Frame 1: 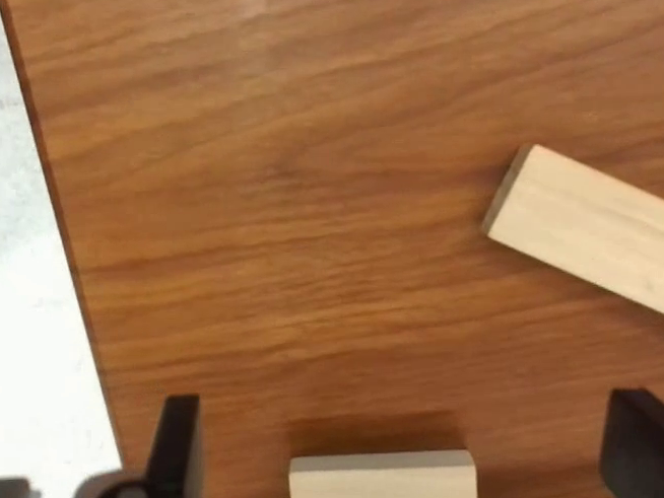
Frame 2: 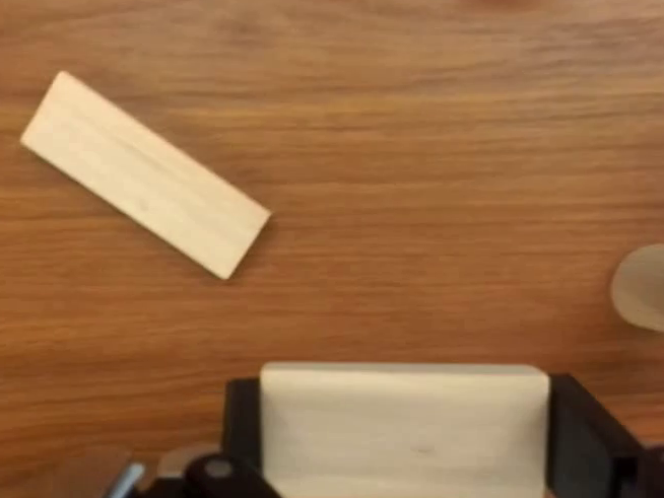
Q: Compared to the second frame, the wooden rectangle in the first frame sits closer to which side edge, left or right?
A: right
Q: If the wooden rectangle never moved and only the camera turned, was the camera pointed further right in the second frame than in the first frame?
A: yes
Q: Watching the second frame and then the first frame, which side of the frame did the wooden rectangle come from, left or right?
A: left
